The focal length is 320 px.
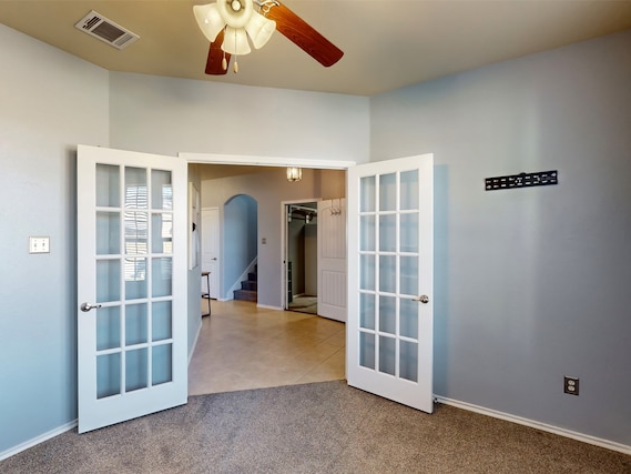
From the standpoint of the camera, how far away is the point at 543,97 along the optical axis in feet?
7.71

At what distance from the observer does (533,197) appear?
2.37m

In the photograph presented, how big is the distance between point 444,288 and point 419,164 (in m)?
1.04

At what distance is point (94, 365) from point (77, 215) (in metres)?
1.08

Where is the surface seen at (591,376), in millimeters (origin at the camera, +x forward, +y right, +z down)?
(2204, 1849, 939)

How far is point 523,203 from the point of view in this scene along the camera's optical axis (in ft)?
7.88

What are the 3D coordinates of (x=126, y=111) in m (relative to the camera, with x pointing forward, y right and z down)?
(2.53, -1.54, -1.02)

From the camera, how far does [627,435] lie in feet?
6.91

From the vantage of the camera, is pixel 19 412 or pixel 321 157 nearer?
pixel 19 412

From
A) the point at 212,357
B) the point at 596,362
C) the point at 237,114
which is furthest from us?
the point at 212,357

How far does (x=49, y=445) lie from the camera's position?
79.9 inches

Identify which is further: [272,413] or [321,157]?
[321,157]

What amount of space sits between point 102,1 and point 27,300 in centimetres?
191

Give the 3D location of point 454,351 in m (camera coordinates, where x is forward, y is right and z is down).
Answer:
(2.66, 1.13, 0.94)

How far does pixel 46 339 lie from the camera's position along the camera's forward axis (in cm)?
212

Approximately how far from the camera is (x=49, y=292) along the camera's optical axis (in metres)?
2.13

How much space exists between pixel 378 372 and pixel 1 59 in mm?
3514

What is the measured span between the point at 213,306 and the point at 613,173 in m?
6.03

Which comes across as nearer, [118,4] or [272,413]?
[118,4]

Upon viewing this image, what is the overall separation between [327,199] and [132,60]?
12.1 feet

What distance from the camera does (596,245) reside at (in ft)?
7.20

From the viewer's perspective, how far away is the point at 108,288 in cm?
233

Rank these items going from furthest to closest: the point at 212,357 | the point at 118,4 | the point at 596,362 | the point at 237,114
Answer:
the point at 212,357 > the point at 237,114 > the point at 596,362 > the point at 118,4
